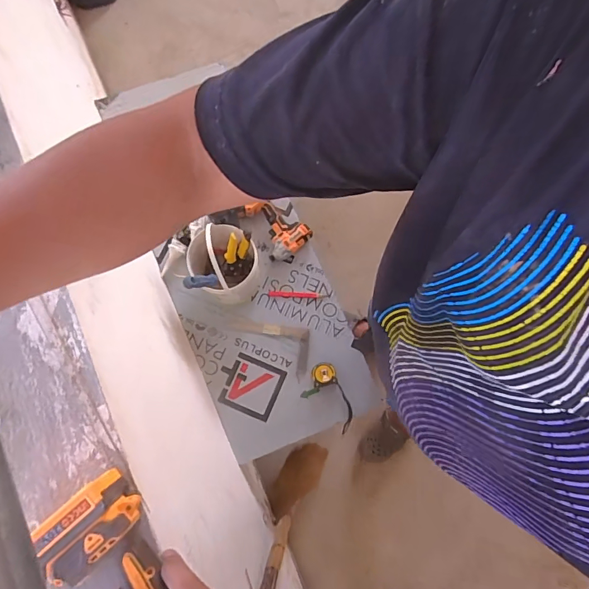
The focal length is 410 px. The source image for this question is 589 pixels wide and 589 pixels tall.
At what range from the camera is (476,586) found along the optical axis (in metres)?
1.310

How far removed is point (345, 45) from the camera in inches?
9.34

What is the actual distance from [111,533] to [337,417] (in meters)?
0.805

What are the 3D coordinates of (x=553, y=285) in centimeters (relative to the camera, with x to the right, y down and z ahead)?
(15.1, -0.5, 24.1)

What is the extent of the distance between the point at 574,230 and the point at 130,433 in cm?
74.1

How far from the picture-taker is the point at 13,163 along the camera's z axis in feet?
1.889

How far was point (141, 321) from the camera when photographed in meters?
0.901

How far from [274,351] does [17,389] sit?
71.7 centimetres

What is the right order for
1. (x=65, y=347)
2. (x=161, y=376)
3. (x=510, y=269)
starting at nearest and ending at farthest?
1. (x=510, y=269)
2. (x=65, y=347)
3. (x=161, y=376)

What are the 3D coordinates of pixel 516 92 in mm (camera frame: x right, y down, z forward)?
(108, -98, 202)

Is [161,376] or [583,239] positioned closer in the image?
[583,239]

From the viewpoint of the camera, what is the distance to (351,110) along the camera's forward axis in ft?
0.806

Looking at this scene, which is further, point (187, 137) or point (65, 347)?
point (65, 347)

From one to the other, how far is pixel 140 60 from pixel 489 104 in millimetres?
1766

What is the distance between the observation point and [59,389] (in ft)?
1.663

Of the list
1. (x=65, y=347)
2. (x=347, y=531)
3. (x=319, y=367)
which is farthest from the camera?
(x=347, y=531)

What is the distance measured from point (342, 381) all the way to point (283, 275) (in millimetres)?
346

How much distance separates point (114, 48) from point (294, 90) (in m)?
1.698

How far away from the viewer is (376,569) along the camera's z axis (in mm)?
1446

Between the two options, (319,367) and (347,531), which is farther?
(347,531)

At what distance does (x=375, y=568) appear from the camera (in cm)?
145.0

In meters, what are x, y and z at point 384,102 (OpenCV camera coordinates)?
(0.052, -0.110, 0.239)

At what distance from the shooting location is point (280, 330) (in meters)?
1.163
